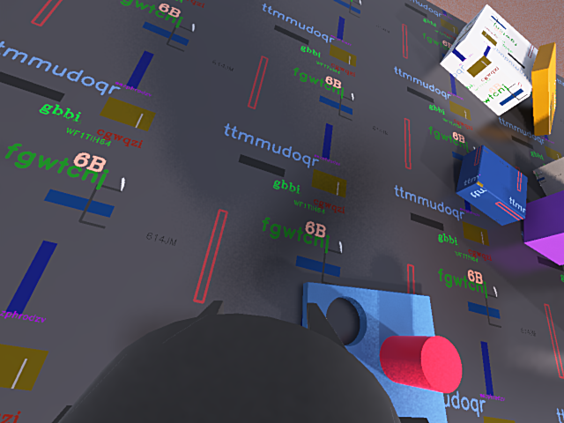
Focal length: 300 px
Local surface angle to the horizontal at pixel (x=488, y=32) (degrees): 0
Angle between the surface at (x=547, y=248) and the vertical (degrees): 0
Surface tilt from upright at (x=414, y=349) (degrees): 0
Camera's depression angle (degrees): 61
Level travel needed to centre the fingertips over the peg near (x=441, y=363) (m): 0.117
